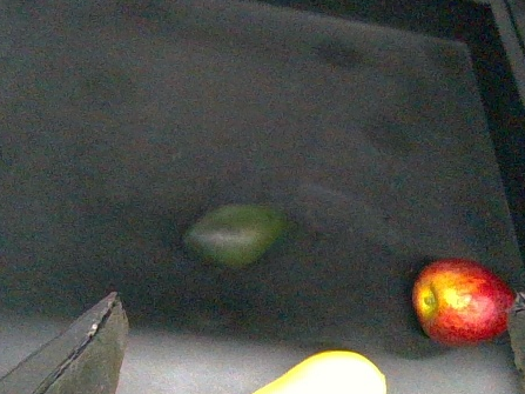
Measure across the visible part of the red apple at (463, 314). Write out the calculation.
Actual span ≈ 7.4 cm
Endpoints: (463, 259), (463, 345)
Span in pixels = 345 − 259 = 86 px
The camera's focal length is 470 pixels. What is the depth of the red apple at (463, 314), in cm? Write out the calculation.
Depth = focal length × actual span ÷ span in pixels = 470 × 7.4 ÷ 86 = 40.4 cm
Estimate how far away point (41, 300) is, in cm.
39.1
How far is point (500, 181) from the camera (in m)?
0.544
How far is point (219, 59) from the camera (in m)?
0.581
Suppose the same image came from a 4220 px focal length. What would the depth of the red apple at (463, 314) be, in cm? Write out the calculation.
Depth = focal length × actual span ÷ span in pixels = 4220 × 7.4 ÷ 86 = 363.1 cm
